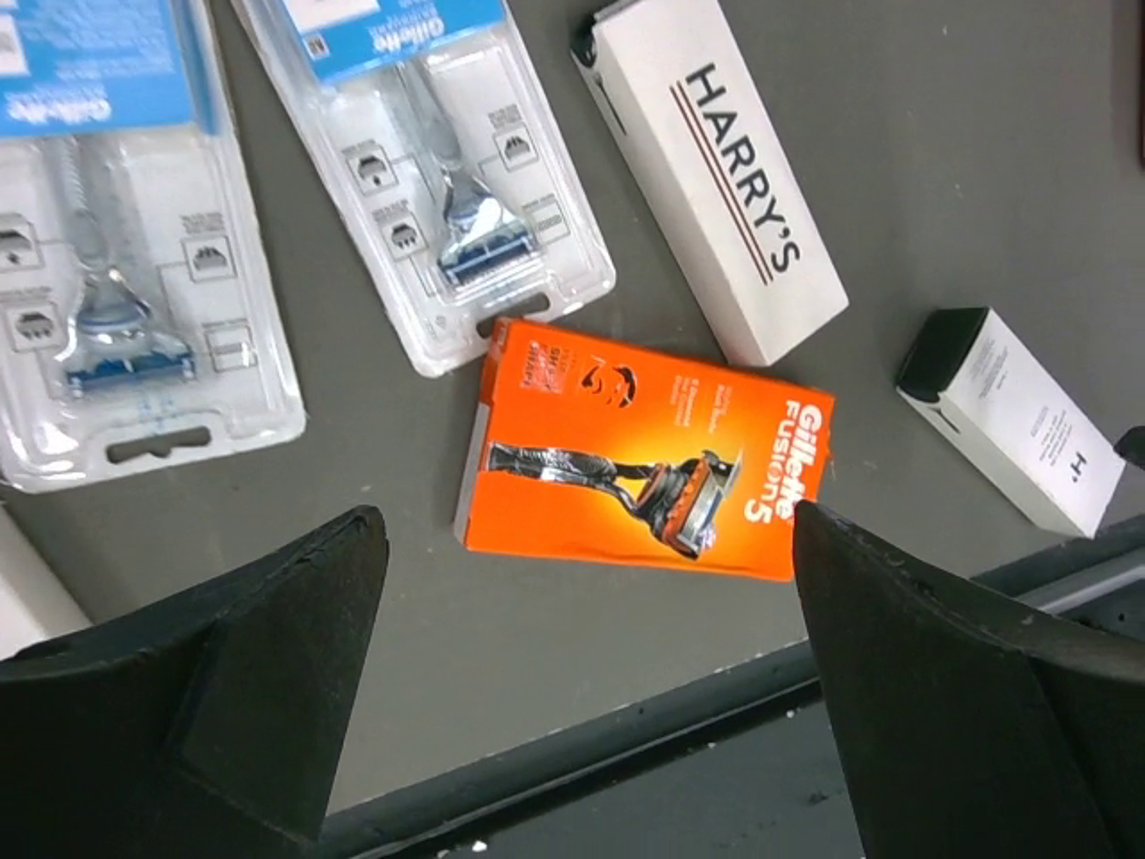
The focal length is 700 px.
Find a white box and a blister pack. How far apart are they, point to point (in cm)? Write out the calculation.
White box: pixel (662, 63), depth ≈ 29.0 cm
Blister pack: pixel (415, 102), depth ≈ 27.8 cm
Gap in the image plane ≈ 10.3 cm
Depth gap = 29.0 − 27.8 = 1.2 cm
Distance = √(gap in the image plane² + depth gap²) = √(10.3² + 1.2²) = 10.4 cm
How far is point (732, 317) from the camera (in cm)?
32.9
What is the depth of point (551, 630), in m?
0.341
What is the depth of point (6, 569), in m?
0.230
